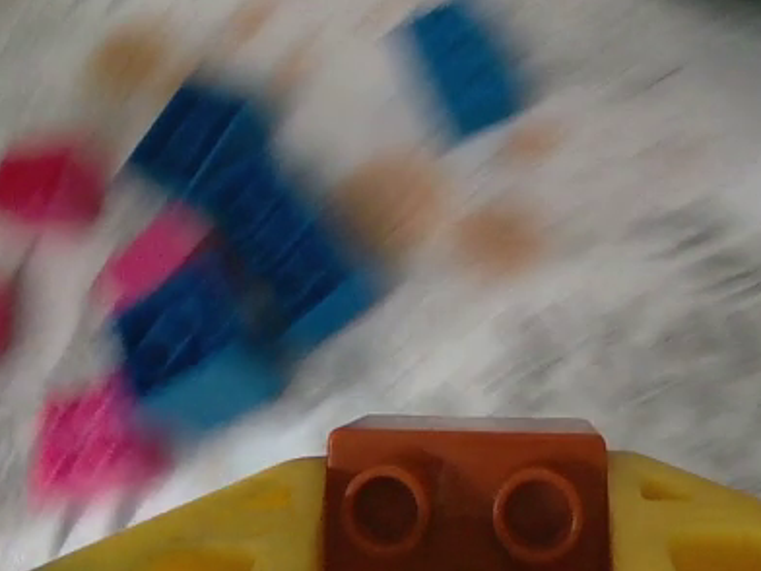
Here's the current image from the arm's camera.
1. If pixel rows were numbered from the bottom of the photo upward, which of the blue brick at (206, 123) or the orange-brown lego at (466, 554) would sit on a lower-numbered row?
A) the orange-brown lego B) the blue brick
A
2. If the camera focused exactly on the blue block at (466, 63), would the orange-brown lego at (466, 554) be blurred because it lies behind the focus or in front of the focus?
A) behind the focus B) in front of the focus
B
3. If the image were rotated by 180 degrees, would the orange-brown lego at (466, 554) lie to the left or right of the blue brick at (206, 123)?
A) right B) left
B
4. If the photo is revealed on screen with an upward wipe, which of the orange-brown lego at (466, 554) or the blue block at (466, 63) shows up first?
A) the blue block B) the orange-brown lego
B
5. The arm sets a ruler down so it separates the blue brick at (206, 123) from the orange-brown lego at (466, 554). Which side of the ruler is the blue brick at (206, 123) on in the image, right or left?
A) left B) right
A
